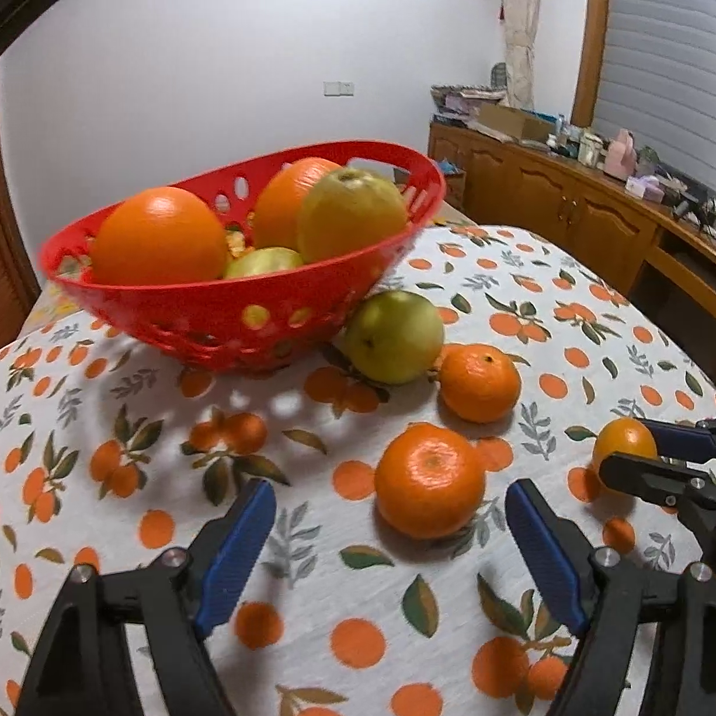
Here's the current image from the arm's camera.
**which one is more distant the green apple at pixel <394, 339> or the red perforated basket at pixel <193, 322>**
green apple

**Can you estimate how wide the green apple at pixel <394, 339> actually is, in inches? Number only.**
1.8

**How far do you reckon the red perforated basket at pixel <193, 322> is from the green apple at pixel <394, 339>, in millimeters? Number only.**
91

